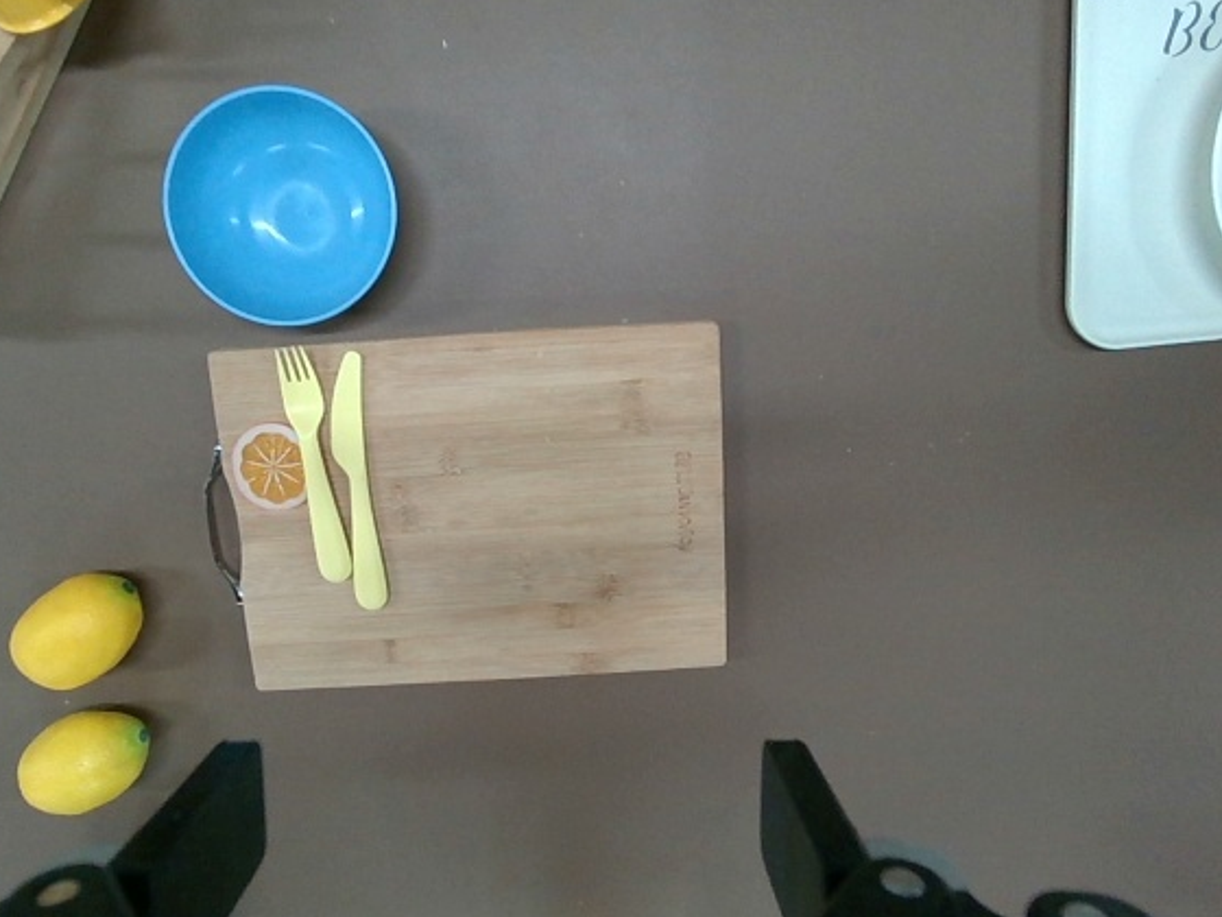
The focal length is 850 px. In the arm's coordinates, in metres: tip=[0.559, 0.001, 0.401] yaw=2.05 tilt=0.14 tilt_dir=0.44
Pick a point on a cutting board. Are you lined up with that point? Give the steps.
Cutting board: pixel (548, 490)
Where the gripper would land: (555, 397)
Gap right in the picture ≈ -0.006 m
Gap up in the picture ≈ -0.061 m
Picture right, in the arm's axes = (cos(yaw), sin(yaw)) = (cos(2.05), sin(2.05)) = (-0.461, 0.887)
Picture up, in the arm's axes = (-sin(yaw), cos(yaw)) = (-0.887, -0.461)
Move = gap right × picture right + gap up × picture up = -0.006 × (-0.461, 0.887) + (-0.061) × (-0.887, -0.461) = (0.057, 0.023) m
Goal = tip + move = (0.559, 0.001) + (0.057, 0.023) = (0.616, 0.024) m
Length of the move = √(0.057² + 0.023²) = 0.061 m
Lined up (within 0.02 m)? 0.061 ≥ 0.02, so no
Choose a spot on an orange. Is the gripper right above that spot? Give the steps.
Orange: pixel (267, 463)
Where the gripper would land: (555, 397)
Gap right in the picture ≈ -0.188 m
Gap up in the picture ≈ -0.040 m
Picture right, in the arm's axes = (cos(yaw), sin(yaw)) = (cos(2.05), sin(2.05)) = (-0.461, 0.887)
Picture up, in the arm's axes = (-sin(yaw), cos(yaw)) = (-0.887, -0.461)
Move = gap right × picture right + gap up × picture up = -0.188 × (-0.461, 0.887) + (-0.040) × (-0.887, -0.461) = (0.122, -0.148) m
Goal = tip + move = (0.559, 0.001) + (0.122, -0.148) = (0.681, -0.147) m
Length of the move = √(0.122² + (-0.148)²) = 0.192 m
Lined up (within 0.02 m)? 0.192 ≥ 0.02, so no
